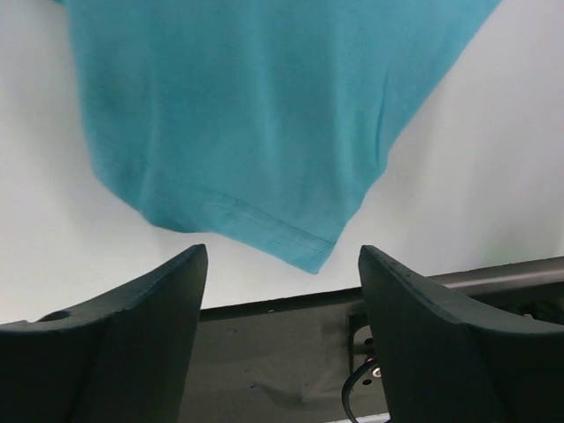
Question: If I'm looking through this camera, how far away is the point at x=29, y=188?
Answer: Roughly 6 inches.

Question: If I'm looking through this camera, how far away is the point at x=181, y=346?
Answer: Roughly 5 inches.

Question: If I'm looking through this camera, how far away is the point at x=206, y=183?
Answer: Roughly 6 inches.

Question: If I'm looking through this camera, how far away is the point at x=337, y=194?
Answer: Roughly 6 inches.

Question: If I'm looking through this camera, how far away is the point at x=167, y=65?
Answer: Roughly 5 inches.

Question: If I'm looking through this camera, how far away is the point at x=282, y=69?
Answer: Roughly 5 inches.

